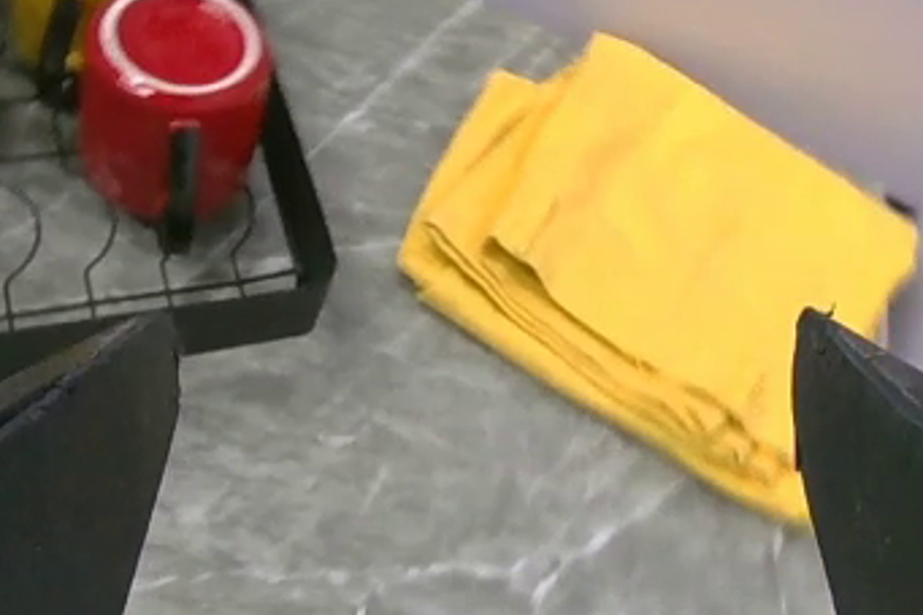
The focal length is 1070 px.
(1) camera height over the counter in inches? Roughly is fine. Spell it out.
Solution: nineteen inches
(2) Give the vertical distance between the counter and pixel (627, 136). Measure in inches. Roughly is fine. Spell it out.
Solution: one inch
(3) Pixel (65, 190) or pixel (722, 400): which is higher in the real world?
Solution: pixel (722, 400)
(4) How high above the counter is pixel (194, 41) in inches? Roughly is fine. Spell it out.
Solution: four inches
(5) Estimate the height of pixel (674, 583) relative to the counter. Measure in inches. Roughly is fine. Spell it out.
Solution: zero inches
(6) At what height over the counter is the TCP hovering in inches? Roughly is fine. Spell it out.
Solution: fourteen inches
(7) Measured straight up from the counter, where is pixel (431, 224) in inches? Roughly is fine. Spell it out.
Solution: one inch
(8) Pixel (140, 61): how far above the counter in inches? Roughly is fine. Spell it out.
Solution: four inches
